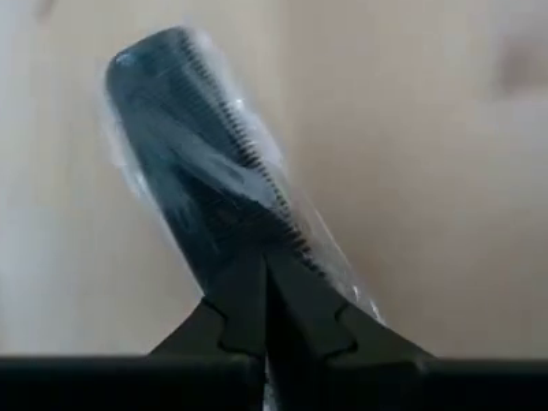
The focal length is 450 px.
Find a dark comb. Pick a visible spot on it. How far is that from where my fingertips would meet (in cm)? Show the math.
Where the fingertips would meet: at (266, 265), depth ≈ 10.9 cm
Dark comb: at (217, 197), depth ≈ 11.4 cm
Ahead = object depth − fingertip depth = 11.4 − 10.9 = 0.5 cm
Right of the fingertips ≈ -1.2 cm
Down from the fingertips ≈ -1.7 cm
Distance = √(ahead² + right² + down²) = √(0.5² + (-1.2)² + (-1.7)²) = 2.1 cm
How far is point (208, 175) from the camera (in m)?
0.114
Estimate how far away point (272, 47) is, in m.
0.113
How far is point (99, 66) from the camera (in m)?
0.124
